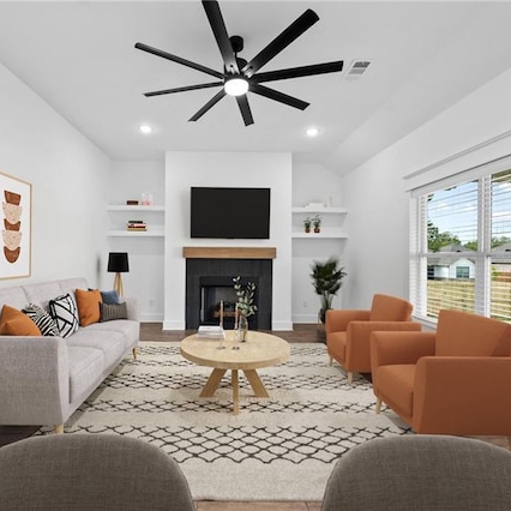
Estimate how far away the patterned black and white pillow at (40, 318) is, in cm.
321.7
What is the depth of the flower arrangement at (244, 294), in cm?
359.4
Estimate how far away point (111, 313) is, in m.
4.410
